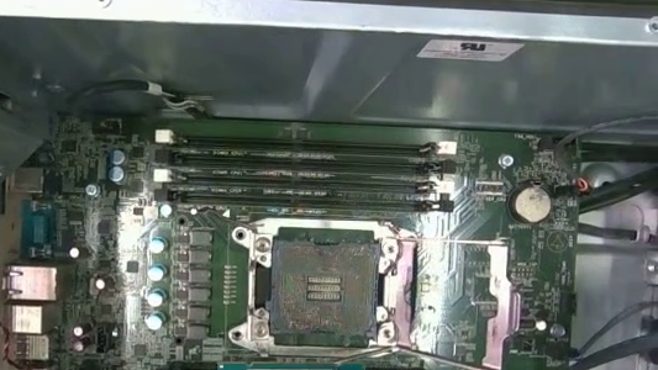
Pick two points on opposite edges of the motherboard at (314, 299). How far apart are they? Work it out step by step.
Real size ≈ 30.5 cm
Opposite edges: (9, 298), (573, 301)
Apparent size = sqrt((573 - 9)^2 + (301 - 298)^2) = 564 px
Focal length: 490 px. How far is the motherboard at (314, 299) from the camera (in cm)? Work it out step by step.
Depth = focal length * real size / apparent size = 490 * 30.5 / 564 = 26.5 cm
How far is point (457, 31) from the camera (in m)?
0.123
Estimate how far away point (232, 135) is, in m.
0.269
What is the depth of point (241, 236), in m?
0.273
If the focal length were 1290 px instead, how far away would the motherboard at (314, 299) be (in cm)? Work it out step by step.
Depth = focal length * real size / apparent size = 1290 * 30.5 / 564 = 69.8 cm
